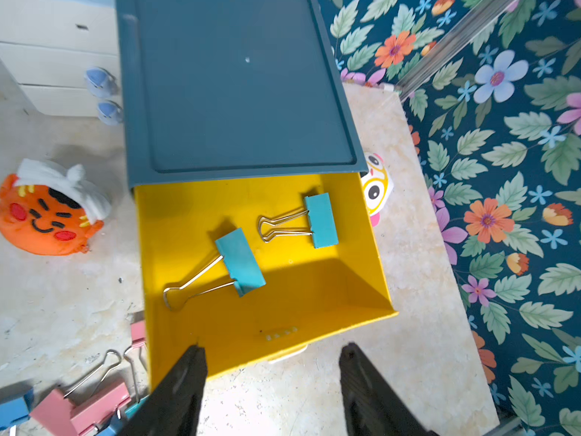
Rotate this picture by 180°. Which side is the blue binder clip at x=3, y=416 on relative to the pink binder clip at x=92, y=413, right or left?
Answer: right
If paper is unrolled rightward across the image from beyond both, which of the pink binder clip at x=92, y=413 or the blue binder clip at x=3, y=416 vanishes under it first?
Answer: the blue binder clip
